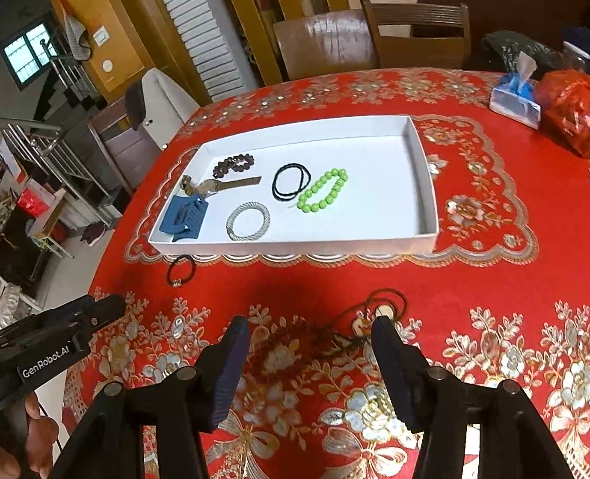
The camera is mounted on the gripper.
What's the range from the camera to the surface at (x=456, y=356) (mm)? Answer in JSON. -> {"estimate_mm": 171}
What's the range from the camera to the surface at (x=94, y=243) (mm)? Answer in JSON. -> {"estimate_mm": 1916}
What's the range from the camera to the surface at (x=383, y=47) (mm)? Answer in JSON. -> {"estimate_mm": 694}
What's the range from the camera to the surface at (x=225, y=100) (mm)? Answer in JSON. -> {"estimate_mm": 635}
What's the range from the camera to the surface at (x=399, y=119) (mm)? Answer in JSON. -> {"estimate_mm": 322}
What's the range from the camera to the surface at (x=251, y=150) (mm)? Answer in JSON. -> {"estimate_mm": 415}
